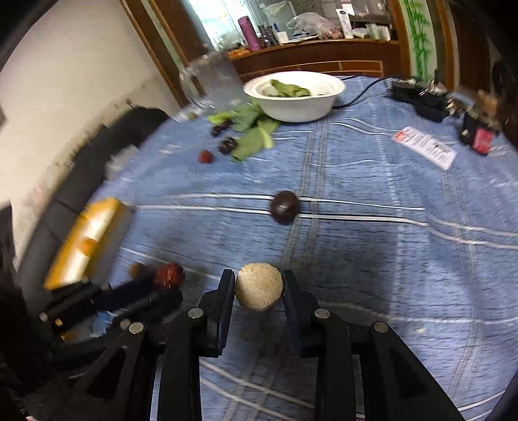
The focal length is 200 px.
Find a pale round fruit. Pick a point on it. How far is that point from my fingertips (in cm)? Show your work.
Where the fingertips would meet: pixel (257, 278), depth ≈ 12.9 cm
Pale round fruit: pixel (259, 287), depth ≈ 10.7 cm
Ahead = object depth − fingertip depth = 10.7 − 12.9 = -2.2 cm
Right of the fingertips ≈ 0.1 cm
Down from the fingertips ≈ -0.1 cm
Distance = √(ahead² + right² + down²) = √((-2.2)² + 0.1² + (-0.1)²) = 2.2 cm
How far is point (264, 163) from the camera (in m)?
0.22
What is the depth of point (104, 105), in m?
0.91
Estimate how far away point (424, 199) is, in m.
0.13
